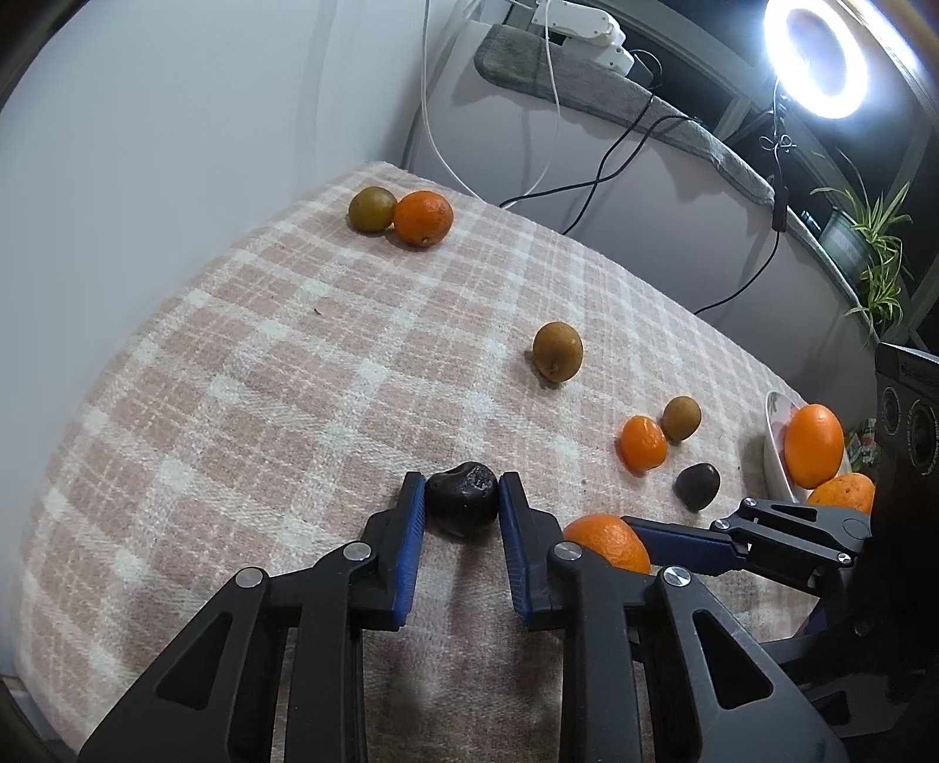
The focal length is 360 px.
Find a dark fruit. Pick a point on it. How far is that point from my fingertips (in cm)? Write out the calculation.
Where the fingertips would meet: at (461, 485), depth ≈ 13.1 cm
Dark fruit: at (462, 506), depth ≈ 10.9 cm
Forward = object depth - fingertip depth = 10.9 - 13.1 = -2.2 cm
Right of the fingertips ≈ 0.0 cm
Down from the fingertips ≈ 0.1 cm
Total distance = √(forward² + right² + down²) = √((-2.2)² + 0.0² + 0.1²) = 2.2 cm
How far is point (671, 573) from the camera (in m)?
0.065
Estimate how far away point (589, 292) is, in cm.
25.7
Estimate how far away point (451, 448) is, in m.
0.138
